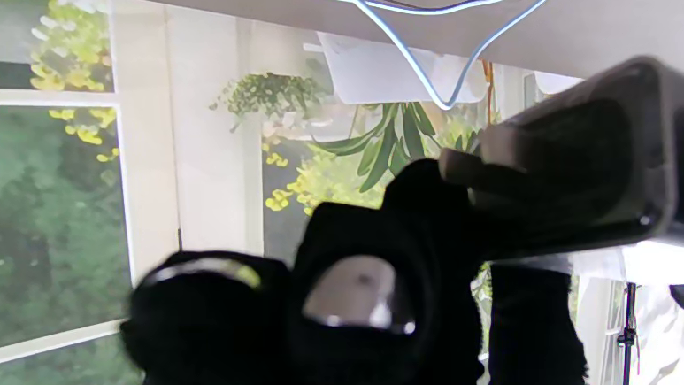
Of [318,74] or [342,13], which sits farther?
[318,74]

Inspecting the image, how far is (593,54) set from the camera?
0.57 metres

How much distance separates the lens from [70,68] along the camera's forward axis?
1.423 feet

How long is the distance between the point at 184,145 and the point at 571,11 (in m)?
0.38

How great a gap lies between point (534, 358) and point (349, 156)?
51.9 cm

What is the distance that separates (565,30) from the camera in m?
0.46

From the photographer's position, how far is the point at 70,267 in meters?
0.46

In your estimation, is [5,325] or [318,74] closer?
[5,325]

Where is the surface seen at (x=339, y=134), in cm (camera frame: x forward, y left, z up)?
(60.0, 0.1, 7.0)

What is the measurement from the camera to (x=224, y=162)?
1.724ft

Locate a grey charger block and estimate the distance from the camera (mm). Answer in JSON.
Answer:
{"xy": [589, 157], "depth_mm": 71}

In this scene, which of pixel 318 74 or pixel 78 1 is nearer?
pixel 78 1

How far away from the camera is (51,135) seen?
434 millimetres

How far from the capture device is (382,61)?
1.950ft

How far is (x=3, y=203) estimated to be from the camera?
420 mm

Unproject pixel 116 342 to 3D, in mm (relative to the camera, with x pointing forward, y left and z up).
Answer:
(489, 219, -148)

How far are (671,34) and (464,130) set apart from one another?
31.3 cm

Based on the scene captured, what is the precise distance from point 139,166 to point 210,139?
0.239ft
